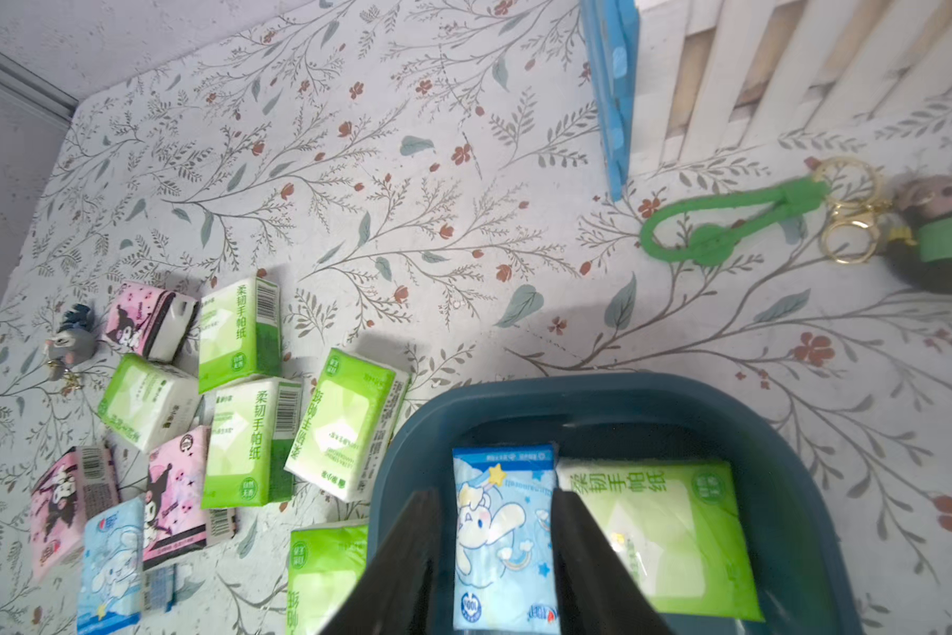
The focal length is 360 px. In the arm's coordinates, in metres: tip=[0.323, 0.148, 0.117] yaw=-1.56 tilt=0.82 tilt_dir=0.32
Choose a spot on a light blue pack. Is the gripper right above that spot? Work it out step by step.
Light blue pack: pixel (506, 598)
Spot straight below the gripper: (545, 479)
Error right in the image ≈ -0.018 m
Error up in the image ≈ -0.045 m
Image right, in the arm's axes = (cos(yaw), sin(yaw)) = (cos(-1.56), sin(-1.56)) = (0.011, -1.000)
Image up, in the arm's axes = (-sin(yaw), cos(yaw)) = (1.000, 0.011)
Move = error right * image right + error up * image up = -0.018 * (0.011, -1.000) + (-0.045) * (1.000, 0.011) = (-0.045, 0.018) m
New position = tip + move = (0.323, 0.148) + (-0.045, 0.018) = (0.278, 0.166) m
Distance to move = sqrt((-0.045)^2 + 0.018^2) = 0.048 m
Lined up (within 0.02 m)? 0.048 >= 0.02, so no
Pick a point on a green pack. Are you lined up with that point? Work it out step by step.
Green pack: pixel (238, 340)
Spot straight below the gripper: (545, 479)
Error right in the image ≈ -0.220 m
Error up in the image ≈ 0.075 m
Image right, in the arm's axes = (cos(yaw), sin(yaw)) = (cos(-1.56), sin(-1.56)) = (0.011, -1.000)
Image up, in the arm's axes = (-sin(yaw), cos(yaw)) = (1.000, 0.011)
Move = error right * image right + error up * image up = -0.220 * (0.011, -1.000) + 0.075 * (1.000, 0.011) = (0.073, 0.221) m
New position = tip + move = (0.323, 0.148) + (0.073, 0.221) = (0.396, 0.369) m
Distance to move = sqrt(0.073^2 + 0.221^2) = 0.233 m
Lined up (within 0.02 m)? 0.233 >= 0.02, so no
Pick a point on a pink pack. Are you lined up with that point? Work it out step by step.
Pink pack: pixel (185, 527)
Spot straight below the gripper: (545, 479)
Error right in the image ≈ -0.233 m
Error up in the image ≈ -0.037 m
Image right, in the arm's axes = (cos(yaw), sin(yaw)) = (cos(-1.56), sin(-1.56)) = (0.011, -1.000)
Image up, in the arm's axes = (-sin(yaw), cos(yaw)) = (1.000, 0.011)
Move = error right * image right + error up * image up = -0.233 * (0.011, -1.000) + (-0.037) * (1.000, 0.011) = (-0.040, 0.233) m
New position = tip + move = (0.323, 0.148) + (-0.040, 0.233) = (0.283, 0.381) m
Distance to move = sqrt((-0.040)^2 + 0.233^2) = 0.236 m
Lined up (within 0.02 m)? 0.236 >= 0.02, so no
